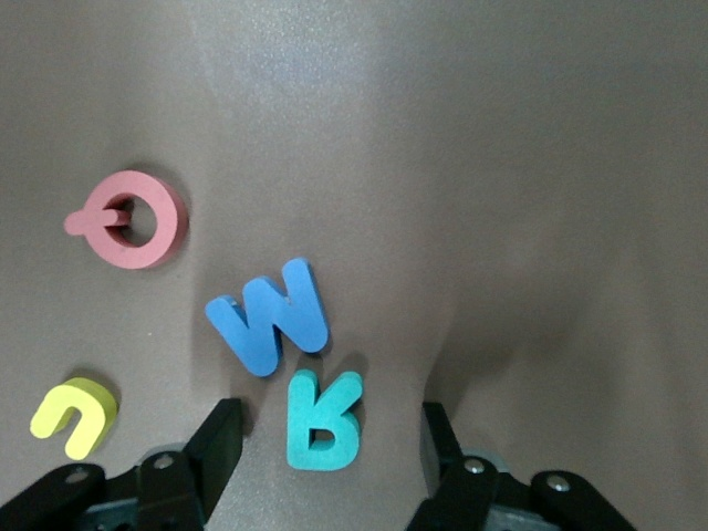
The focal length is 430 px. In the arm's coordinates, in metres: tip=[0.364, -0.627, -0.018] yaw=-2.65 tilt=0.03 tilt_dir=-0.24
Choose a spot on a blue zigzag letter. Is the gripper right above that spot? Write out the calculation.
Blue zigzag letter: at (295, 312)
Spot straight below the gripper: (330, 432)
Offset right in the picture: about -0.008 m
Offset up in the picture: about 0.050 m
Picture right, in the arm's axes = (cos(yaw), sin(yaw)) = (cos(-2.65), sin(-2.65)) = (-0.882, -0.472)
Picture up, in the arm's axes = (-sin(yaw), cos(yaw)) = (0.472, -0.882)
Move = offset right * picture right + offset up * picture up = -0.008 * (-0.882, -0.472) + 0.050 * (0.472, -0.882) = (0.031, -0.040) m
Target = tip + move = (0.364, -0.627) + (0.031, -0.040) = (0.395, -0.667) m
Length of the move = sqrt(0.031^2 + (-0.040)^2) = 0.051 m
Lined up (within 0.02 m)? 0.051 >= 0.02, so no
